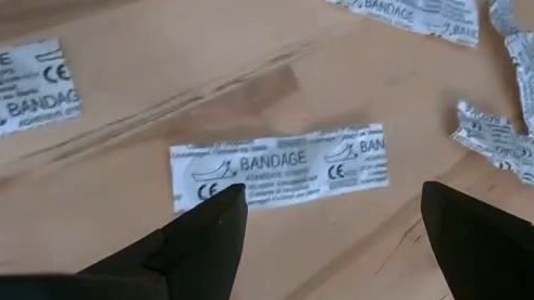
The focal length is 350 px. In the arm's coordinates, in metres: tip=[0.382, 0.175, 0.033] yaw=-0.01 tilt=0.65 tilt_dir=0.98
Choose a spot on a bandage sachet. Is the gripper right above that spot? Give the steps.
Bandage sachet: at (277, 166)
Where the gripper would land: (299, 194)
Offset right in the picture ≈ -0.009 m
Offset up in the picture ≈ 0.011 m
Picture right, in the arm's axes = (cos(yaw), sin(yaw)) = (cos(-0.01), sin(-0.01)) = (1.000, -0.010)
Picture up, in the arm's axes = (-sin(yaw), cos(yaw)) = (0.010, 1.000)
Move = offset right × picture right + offset up × picture up = -0.009 × (1.000, -0.010) + 0.011 × (0.010, 1.000) = (-0.009, 0.011) m
New position = tip + move = (0.382, 0.175) + (-0.009, 0.011) = (0.373, 0.186) m
Length of the move = √((-0.009)² + 0.011²) = 0.014 m
Lined up (within 0.02 m)? 0.014 < 0.02, so yes
